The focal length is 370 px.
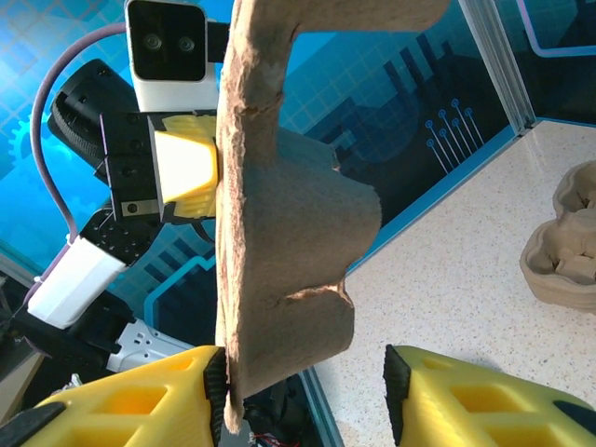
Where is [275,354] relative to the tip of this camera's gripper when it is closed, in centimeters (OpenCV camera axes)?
(-0.8, 0.1, 0.8)

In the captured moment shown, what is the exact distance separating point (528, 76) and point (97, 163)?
854 mm

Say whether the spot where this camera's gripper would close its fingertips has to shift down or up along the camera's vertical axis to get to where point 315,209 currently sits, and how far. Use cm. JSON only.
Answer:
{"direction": "up", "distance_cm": 3.9}

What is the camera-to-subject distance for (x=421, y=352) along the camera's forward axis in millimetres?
83

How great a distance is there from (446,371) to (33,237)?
0.86 m

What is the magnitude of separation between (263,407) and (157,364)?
505 millimetres

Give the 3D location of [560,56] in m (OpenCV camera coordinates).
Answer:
(0.485, -0.318, 0.671)

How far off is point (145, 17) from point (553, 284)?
0.49 meters

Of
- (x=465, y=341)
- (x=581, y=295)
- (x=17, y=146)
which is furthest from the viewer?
(x=17, y=146)

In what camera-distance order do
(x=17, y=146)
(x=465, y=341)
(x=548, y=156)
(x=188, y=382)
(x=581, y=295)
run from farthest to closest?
(x=548, y=156) → (x=17, y=146) → (x=465, y=341) → (x=581, y=295) → (x=188, y=382)

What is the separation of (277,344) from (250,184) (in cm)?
4.7

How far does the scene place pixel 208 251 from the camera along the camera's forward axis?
0.81m

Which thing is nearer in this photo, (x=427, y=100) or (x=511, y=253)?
(x=511, y=253)

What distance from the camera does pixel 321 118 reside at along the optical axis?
75.7cm

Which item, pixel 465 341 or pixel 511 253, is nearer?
pixel 465 341

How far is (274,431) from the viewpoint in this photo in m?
0.56

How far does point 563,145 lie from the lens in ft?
2.30

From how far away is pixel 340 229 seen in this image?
99 mm

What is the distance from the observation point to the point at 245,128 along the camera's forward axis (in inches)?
3.00

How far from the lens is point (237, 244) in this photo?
80mm

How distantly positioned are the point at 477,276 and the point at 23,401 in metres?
2.01

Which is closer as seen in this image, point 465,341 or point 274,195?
point 274,195

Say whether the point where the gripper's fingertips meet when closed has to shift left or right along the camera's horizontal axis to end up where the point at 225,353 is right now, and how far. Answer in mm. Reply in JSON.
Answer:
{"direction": "left", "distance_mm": 20}

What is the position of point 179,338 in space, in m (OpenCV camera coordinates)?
(-0.289, 0.267, 0.873)

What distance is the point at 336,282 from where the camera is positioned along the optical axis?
11.2 centimetres

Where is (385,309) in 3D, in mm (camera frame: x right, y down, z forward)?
(162, 156, 688)

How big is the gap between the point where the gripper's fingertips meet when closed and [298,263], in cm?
2.5
